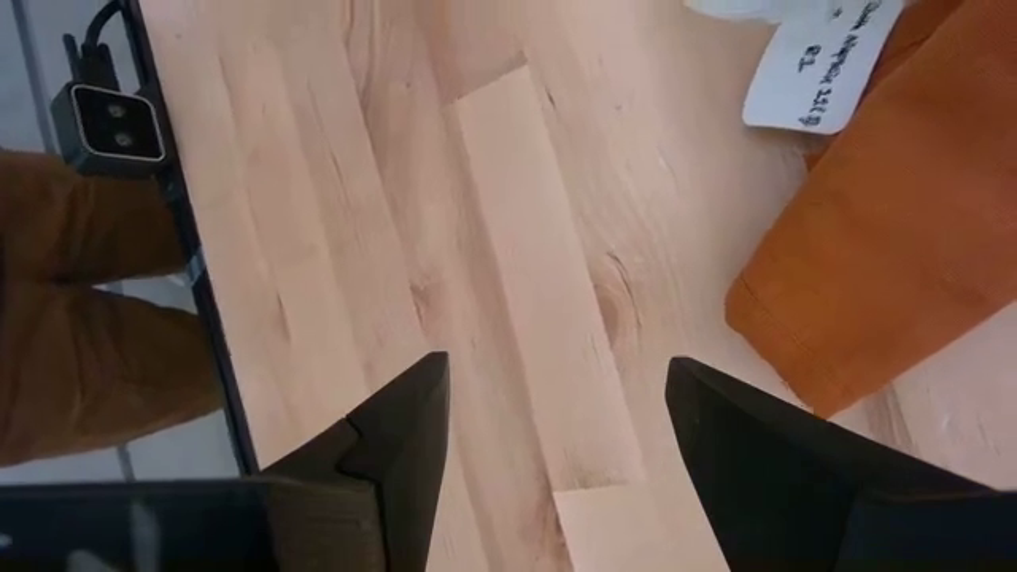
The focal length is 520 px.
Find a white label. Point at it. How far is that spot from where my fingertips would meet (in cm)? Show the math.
Where the fingertips would meet: at (553, 379), depth ≈ 10.9 cm
White label: at (820, 56), depth ≈ 17.3 cm
Ahead = object depth - fingertip depth = 17.3 - 10.9 = 6.4 cm
Right of the fingertips ≈ 9.7 cm
Down from the fingertips ≈ -9.8 cm
Total distance = √(ahead² + right² + down²) = √(6.4² + 9.7² + (-9.8)²) = 15.2 cm
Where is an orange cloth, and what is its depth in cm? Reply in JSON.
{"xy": [881, 270], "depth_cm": 15.4}
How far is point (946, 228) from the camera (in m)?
0.14
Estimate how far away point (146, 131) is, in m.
0.32
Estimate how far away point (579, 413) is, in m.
0.23
